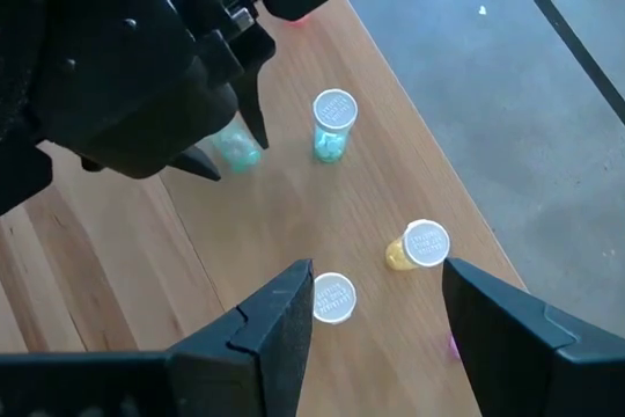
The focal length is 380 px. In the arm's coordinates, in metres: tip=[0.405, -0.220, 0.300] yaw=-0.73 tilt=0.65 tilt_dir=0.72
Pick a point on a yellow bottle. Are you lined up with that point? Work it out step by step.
Yellow bottle: pixel (419, 249)
Going straight down, the gripper lands at: (352, 291)
Gap right in the picture ≈ 0.037 m
Gap up in the picture ≈ 0.024 m
Picture right, in the arm's axes = (cos(yaw), sin(yaw)) = (cos(-0.73), sin(-0.73)) = (0.745, -0.667)
Picture up, in the arm's axes = (-sin(yaw), cos(yaw)) = (0.667, 0.745)
Move = gap right * picture right + gap up * picture up = 0.037 * (0.745, -0.667) + 0.024 * (0.667, 0.745) = (0.044, -0.007) m
Target = tip + move = (0.405, -0.220) + (0.044, -0.007) = (0.449, -0.227) m
Distance to move = sqrt(0.044^2 + (-0.007)^2) = 0.045 m
Lined up (within 0.02 m)? 0.045 >= 0.02, so no
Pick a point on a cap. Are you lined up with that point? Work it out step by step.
Cap: pixel (335, 293)
Going straight down, the gripper lands at: (352, 291)
Gap right in the picture ≈ -0.010 m
Gap up in the picture ≈ -0.001 m
Picture right, in the arm's axes = (cos(yaw), sin(yaw)) = (cos(-0.73), sin(-0.73)) = (0.745, -0.667)
Picture up, in the arm's axes = (-sin(yaw), cos(yaw)) = (0.667, 0.745)
Move = gap right * picture right + gap up * picture up = -0.010 * (0.745, -0.667) + (-0.001) * (0.667, 0.745) = (-0.008, 0.006) m
Target = tip + move = (0.405, -0.220) + (-0.008, 0.006) = (0.397, -0.214) m
Distance to move = sqrt((-0.008)^2 + 0.006^2) = 0.010 m
Lined up (within 0.02 m)? 0.010 < 0.02, so yes
